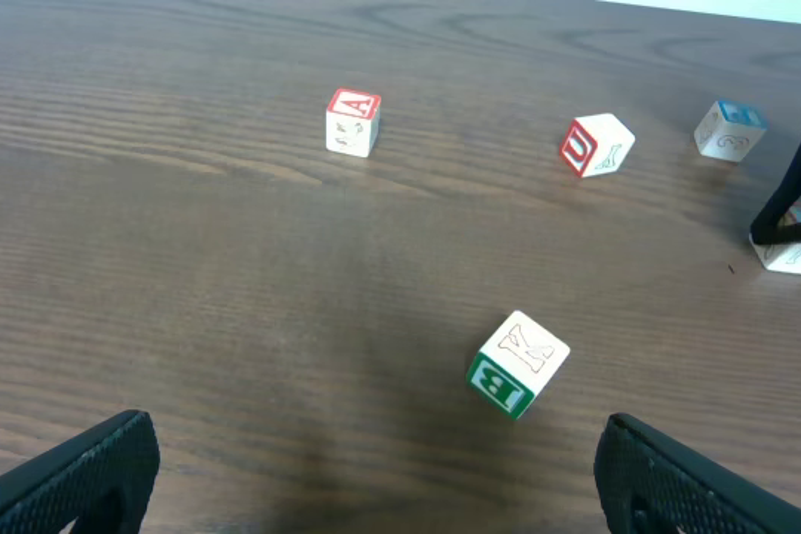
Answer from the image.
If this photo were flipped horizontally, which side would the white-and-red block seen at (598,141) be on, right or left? Left
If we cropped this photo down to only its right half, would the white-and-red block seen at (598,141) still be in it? Yes
